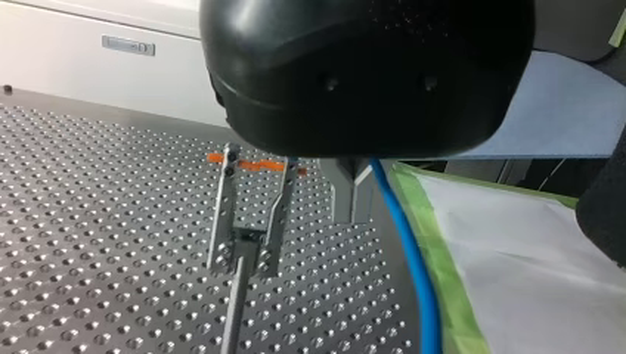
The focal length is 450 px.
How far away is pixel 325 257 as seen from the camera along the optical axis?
418 millimetres

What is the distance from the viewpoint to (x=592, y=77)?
94.4 cm

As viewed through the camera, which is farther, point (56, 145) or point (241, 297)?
point (56, 145)

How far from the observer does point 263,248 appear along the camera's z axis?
0.208 m

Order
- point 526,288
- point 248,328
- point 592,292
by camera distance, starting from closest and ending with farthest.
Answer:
1. point 248,328
2. point 526,288
3. point 592,292

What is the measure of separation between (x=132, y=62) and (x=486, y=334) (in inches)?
38.57

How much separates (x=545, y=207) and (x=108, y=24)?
95.9 cm

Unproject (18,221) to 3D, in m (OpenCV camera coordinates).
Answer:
(-0.247, 0.026, 0.371)

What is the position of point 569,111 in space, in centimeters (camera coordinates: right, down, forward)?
(45.1, -14.3, 80.9)

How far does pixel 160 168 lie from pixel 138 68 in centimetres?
66.0

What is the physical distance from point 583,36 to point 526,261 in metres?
0.758

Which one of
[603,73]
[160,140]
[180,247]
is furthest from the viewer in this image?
[603,73]

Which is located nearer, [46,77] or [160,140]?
[160,140]

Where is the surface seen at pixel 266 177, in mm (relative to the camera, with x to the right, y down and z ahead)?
(-62, -16, 540)

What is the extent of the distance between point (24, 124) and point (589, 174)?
3.235 ft

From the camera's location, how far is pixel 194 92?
1094 mm

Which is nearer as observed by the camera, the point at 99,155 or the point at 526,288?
the point at 526,288

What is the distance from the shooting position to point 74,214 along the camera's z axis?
1.299 ft

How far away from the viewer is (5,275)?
316 millimetres

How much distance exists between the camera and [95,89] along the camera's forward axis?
1.075 m

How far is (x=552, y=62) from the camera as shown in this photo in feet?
3.331

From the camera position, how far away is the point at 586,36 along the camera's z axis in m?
1.012

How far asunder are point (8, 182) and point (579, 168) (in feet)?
3.337
